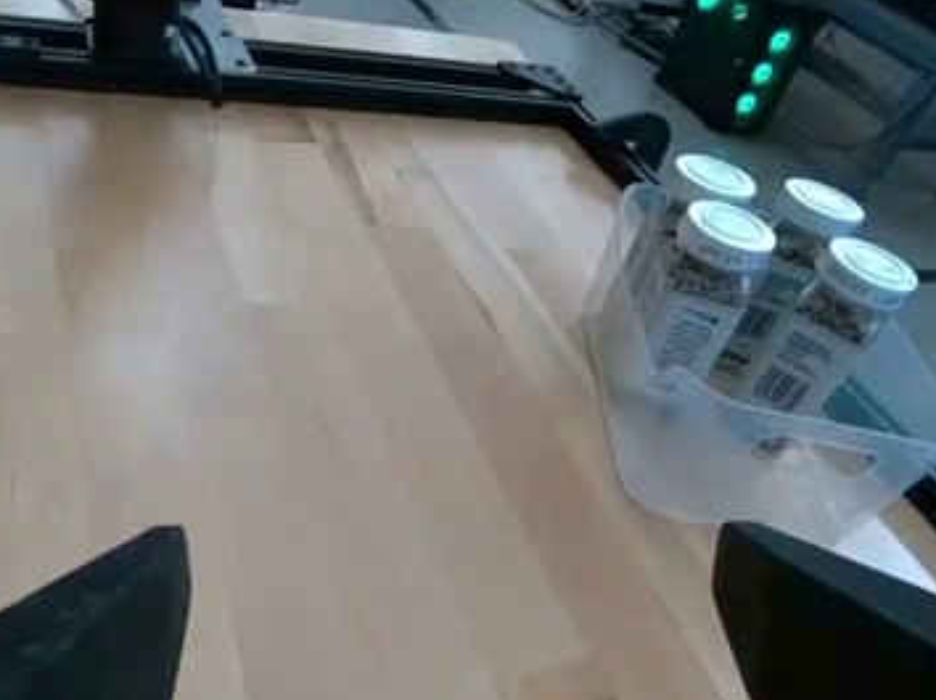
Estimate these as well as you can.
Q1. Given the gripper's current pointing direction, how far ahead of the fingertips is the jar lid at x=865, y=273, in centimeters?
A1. 31.4 centimeters

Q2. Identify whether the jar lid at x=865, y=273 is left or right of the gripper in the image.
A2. right

